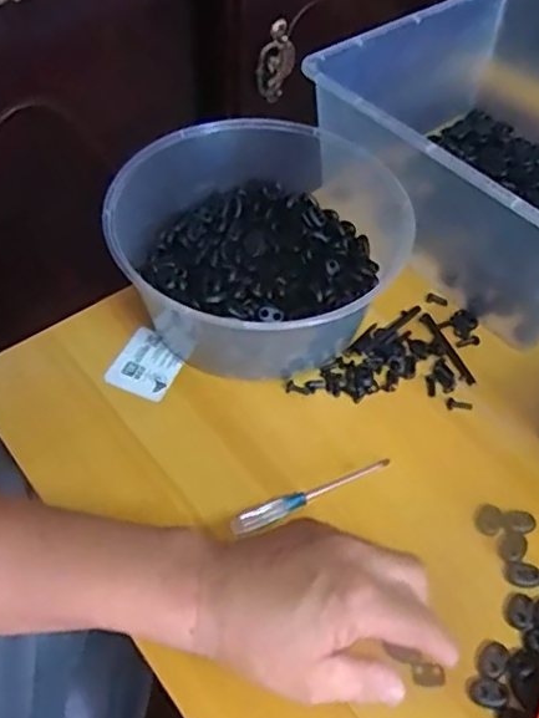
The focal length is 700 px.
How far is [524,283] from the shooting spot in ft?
1.948

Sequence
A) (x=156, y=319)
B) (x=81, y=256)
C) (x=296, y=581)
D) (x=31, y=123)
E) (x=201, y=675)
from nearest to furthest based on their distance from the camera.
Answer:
(x=296, y=581)
(x=201, y=675)
(x=156, y=319)
(x=31, y=123)
(x=81, y=256)

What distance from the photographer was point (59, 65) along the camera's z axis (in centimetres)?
59.2

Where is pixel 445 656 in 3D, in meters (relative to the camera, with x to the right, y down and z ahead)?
(0.094, 0.158, 0.386)

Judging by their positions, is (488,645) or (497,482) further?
(497,482)

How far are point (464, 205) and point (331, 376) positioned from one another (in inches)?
9.57

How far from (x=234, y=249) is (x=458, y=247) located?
207 mm

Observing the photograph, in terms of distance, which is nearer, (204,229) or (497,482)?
(497,482)

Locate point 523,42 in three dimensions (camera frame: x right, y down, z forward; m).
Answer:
(0.269, -0.336, 0.712)

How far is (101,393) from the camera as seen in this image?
53.1 centimetres

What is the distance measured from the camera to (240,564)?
0.375 metres

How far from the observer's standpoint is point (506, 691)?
0.416 m

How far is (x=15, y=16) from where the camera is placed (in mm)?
529

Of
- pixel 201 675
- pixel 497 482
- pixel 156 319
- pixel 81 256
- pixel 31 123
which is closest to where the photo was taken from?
pixel 201 675

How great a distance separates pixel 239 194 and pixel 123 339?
16.8 cm

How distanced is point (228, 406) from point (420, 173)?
331 millimetres

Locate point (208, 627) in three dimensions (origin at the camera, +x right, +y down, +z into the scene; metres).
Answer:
(-0.030, 0.133, 0.361)

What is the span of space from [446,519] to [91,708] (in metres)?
0.384

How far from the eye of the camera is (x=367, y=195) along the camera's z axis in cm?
65.3

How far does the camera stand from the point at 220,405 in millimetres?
533

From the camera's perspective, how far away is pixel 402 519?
479 millimetres

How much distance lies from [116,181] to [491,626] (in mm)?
398

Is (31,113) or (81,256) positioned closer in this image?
(31,113)
